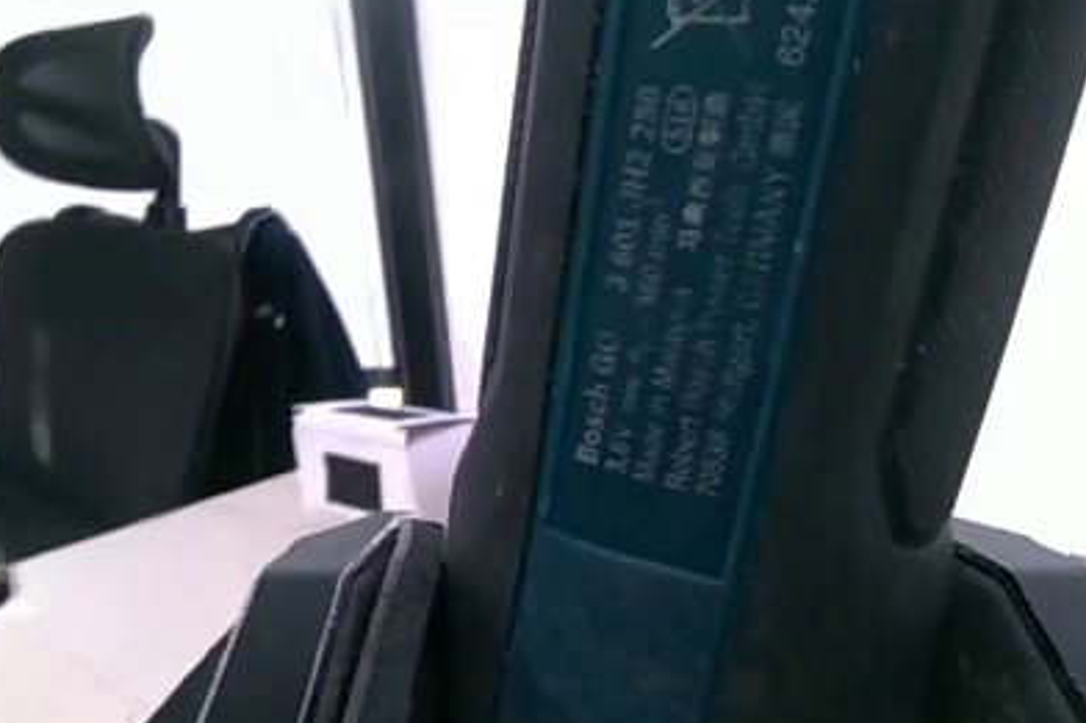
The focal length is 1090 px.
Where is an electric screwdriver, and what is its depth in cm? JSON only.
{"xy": [804, 62], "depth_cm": 5.8}
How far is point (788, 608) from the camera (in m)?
0.068
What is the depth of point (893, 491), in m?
0.067
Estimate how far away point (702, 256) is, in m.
0.062
